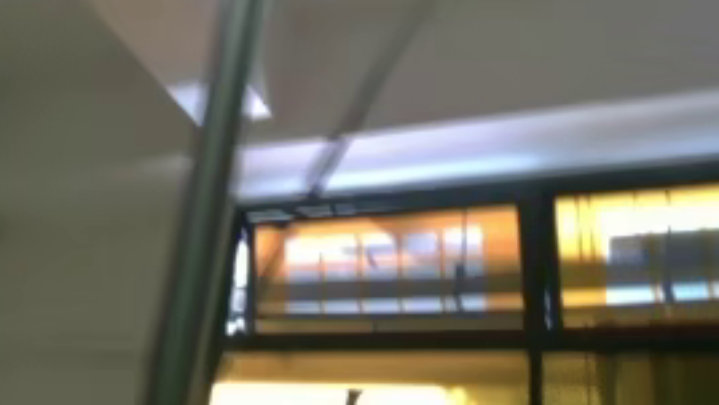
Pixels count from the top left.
Pixel x=266, y=264 to pixel x=500, y=266, how far? (in m) Leave out the unit.

0.93

is pixel x=234, y=341 further away than 2 meters from cam
Return a boolean.

true

Distance of pixel x=454, y=221 from camera < 2 meters? Return a boolean.

false

Is pixel x=33, y=127 more than 2 meters from where the picture was taken? Return a boolean.

true

What's the distance from my viewpoint to pixel x=151, y=119? (in m) Leave out the unit.

3.39

Please give distance of pixel x=151, y=119 from pixel x=234, y=341. (in m) Leave out the unit.

0.94

In this picture, how far from the camera is pixel x=500, y=266? (in m) Leave out the unit.

3.18

